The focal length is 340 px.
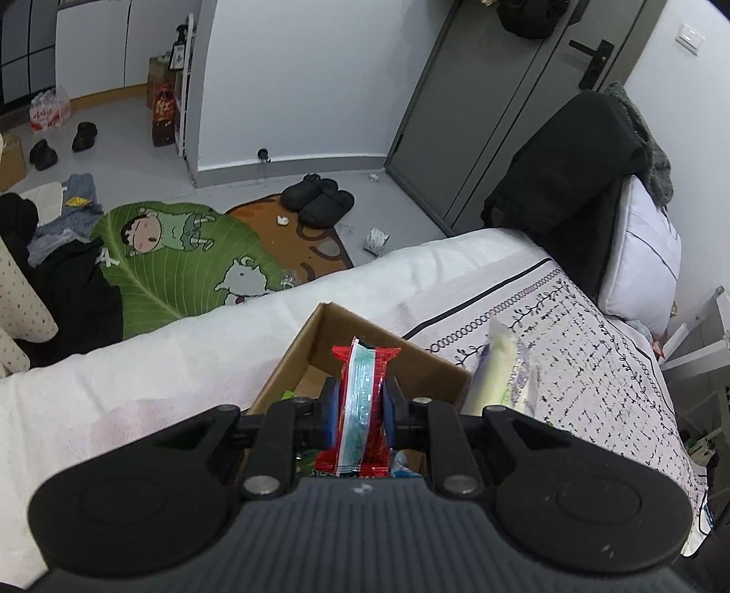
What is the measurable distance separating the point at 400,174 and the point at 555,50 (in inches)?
37.26

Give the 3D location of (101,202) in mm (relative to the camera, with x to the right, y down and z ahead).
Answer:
(-972, -378, 944)

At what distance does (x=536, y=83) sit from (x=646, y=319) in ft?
2.85

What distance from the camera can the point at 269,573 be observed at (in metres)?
0.04

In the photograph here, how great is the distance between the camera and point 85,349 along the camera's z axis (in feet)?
1.92

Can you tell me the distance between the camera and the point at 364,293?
416 mm

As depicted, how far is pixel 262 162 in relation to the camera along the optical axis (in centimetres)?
120.7

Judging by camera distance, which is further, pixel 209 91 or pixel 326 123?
pixel 326 123

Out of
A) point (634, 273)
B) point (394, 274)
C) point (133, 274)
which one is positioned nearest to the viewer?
point (394, 274)

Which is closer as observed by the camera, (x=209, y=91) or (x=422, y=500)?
(x=422, y=500)

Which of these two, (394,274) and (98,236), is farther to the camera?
(98,236)

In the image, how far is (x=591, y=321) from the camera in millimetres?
510

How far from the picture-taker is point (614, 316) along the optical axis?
0.54 metres

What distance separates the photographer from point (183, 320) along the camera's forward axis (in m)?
0.33

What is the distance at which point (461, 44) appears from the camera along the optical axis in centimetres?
104.8

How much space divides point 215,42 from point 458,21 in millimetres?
969

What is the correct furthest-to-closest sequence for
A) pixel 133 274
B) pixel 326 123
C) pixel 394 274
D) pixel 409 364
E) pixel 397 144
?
pixel 397 144 > pixel 326 123 > pixel 133 274 > pixel 394 274 > pixel 409 364

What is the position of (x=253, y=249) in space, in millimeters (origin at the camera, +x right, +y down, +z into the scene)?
(-343, -173, 1018)

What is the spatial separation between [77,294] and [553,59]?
1.59 metres

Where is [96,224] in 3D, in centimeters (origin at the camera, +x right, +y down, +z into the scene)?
(-91.2, -27.3, 87.3)

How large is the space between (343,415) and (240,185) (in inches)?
50.54

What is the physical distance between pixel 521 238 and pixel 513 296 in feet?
0.62

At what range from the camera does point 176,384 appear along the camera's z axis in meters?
0.28
